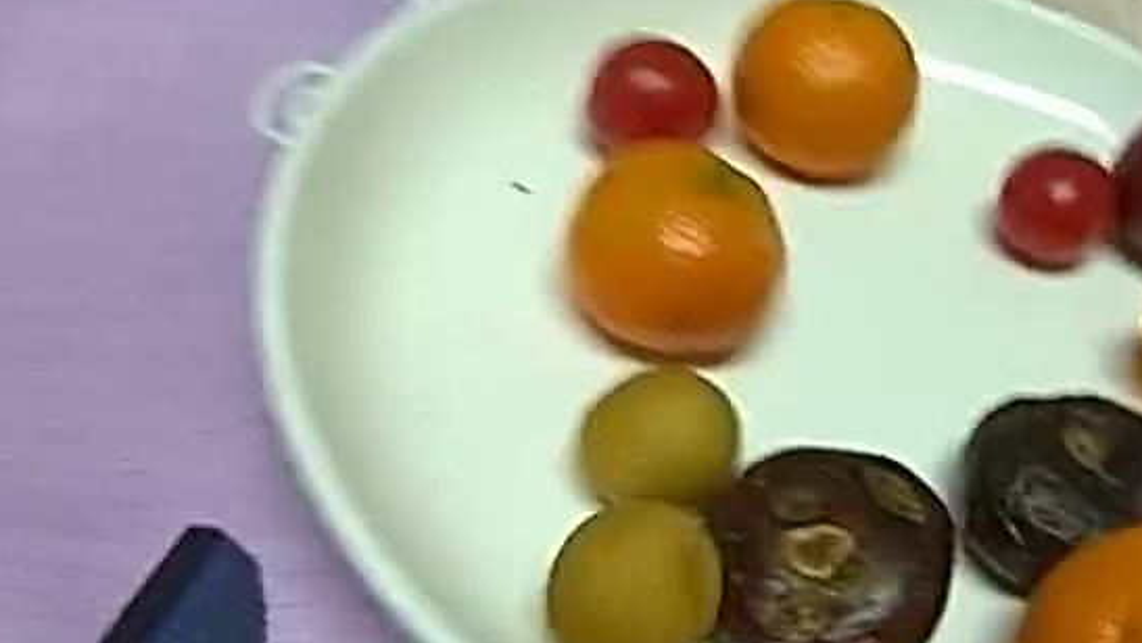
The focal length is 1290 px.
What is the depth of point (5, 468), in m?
0.200
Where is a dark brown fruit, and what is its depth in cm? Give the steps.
Pixel: (829, 539)
Edge pixels: (725, 576), (950, 576)
Apparent size = 950 − 725 = 225 px
True size ≈ 3.6 cm
Depth = focal length × true size ÷ apparent size = 1290 × 3.6 ÷ 225 = 20.6 cm
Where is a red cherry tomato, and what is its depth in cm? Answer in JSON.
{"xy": [1061, 201], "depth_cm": 29.3}
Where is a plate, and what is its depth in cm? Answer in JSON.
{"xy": [435, 370], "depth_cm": 23.6}
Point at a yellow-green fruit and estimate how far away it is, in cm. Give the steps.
Pixel: (667, 437)
Edge pixels: (579, 436), (740, 436)
Apparent size = 740 − 579 = 161 px
True size ≈ 2.7 cm
Depth = focal length × true size ÷ apparent size = 1290 × 2.7 ÷ 161 = 21.6 cm
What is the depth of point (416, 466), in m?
0.213
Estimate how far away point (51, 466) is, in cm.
20.4
